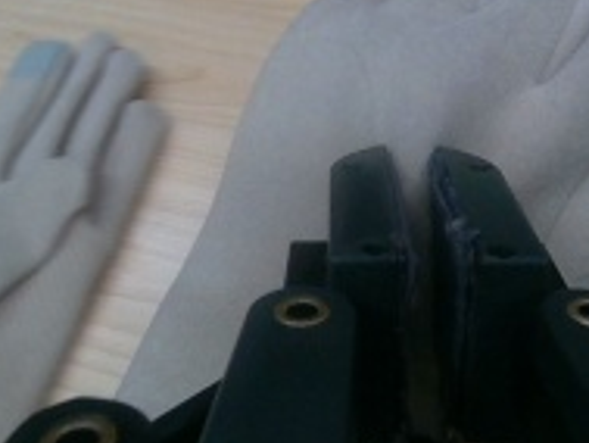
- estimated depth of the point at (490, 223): 7.5 cm.
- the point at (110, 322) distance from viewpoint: 22.9 cm.
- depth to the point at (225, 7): 31.0 cm.
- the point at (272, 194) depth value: 11.2 cm.
